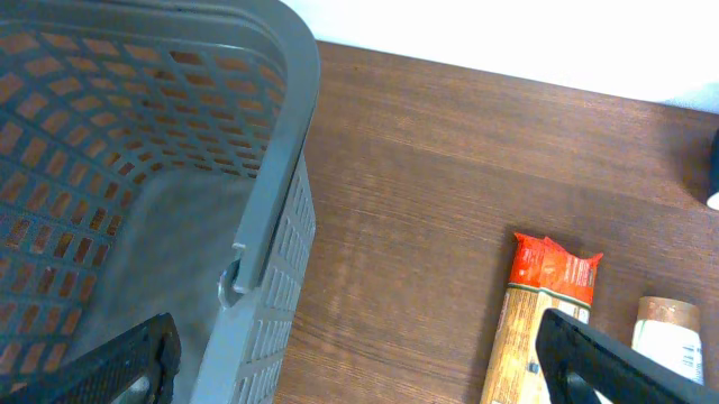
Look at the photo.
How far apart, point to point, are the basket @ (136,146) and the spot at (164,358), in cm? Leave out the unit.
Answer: 39.6
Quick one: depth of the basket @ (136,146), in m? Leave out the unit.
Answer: 0.411
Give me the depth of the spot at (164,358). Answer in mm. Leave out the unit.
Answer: 90
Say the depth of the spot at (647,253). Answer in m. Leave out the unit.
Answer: 0.428
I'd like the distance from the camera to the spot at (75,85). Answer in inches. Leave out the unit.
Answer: 12.9
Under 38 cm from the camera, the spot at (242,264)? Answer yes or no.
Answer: Yes.
